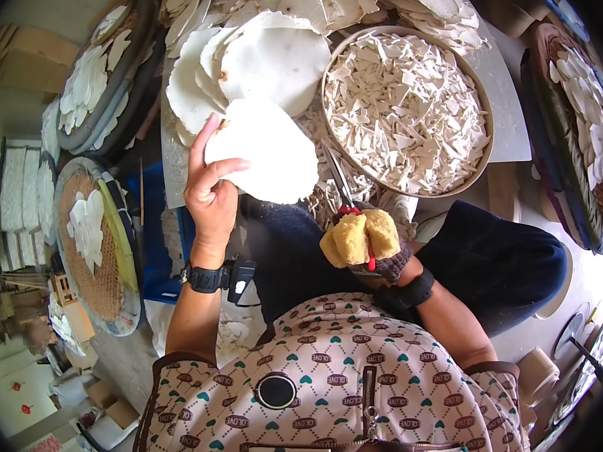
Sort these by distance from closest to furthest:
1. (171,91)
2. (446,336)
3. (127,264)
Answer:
(446,336), (171,91), (127,264)

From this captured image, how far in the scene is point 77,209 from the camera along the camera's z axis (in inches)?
26.34

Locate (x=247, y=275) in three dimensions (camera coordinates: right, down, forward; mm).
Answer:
(-74, 68, 309)

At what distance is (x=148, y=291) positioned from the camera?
2.838ft

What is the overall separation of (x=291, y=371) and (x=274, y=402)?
36mm

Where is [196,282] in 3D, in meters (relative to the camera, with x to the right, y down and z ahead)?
(-0.134, 0.074, 0.273)

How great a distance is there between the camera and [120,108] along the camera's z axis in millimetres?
623

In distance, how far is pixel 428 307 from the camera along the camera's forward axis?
276 millimetres

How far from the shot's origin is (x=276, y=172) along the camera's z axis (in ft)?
0.87

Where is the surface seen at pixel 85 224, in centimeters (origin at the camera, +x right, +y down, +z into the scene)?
(-91.1, 0.0, 66.6)

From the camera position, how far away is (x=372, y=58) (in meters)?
0.30

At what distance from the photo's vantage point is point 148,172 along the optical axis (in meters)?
0.88

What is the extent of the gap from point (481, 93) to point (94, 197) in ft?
4.00

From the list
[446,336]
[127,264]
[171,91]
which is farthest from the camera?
[127,264]

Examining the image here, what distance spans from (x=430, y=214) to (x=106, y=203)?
1157mm

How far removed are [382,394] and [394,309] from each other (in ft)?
0.53

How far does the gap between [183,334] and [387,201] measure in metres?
0.46

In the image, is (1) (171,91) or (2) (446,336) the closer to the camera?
(2) (446,336)

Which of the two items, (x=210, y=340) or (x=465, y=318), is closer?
(x=465, y=318)

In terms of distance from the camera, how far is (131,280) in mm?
696

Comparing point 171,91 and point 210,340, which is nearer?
point 210,340

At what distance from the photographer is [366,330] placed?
0.825ft

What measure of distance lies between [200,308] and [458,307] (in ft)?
1.19
